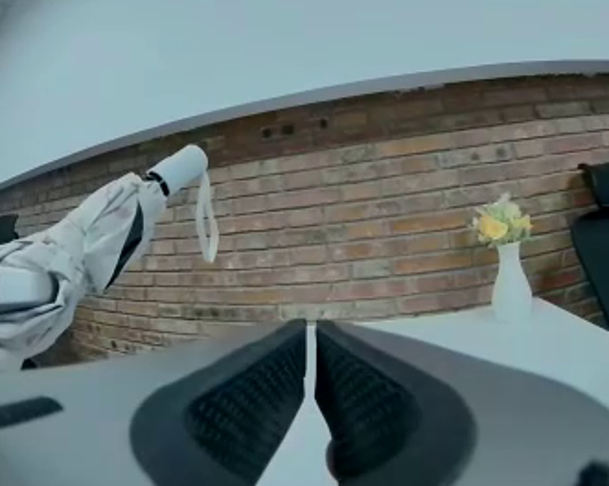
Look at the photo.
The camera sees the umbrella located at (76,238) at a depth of 0.174 m.
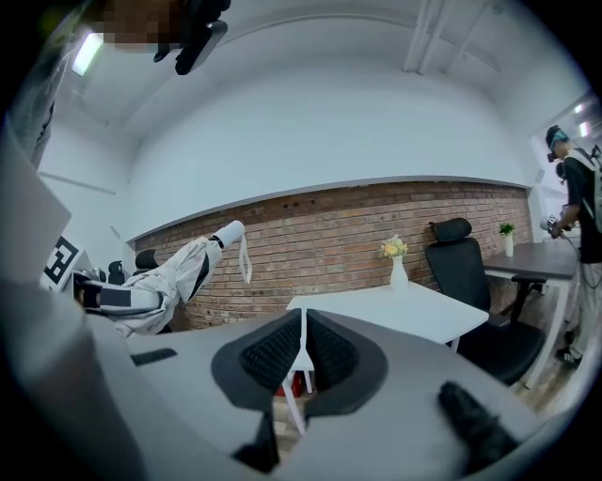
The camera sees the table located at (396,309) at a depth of 0.523 m.
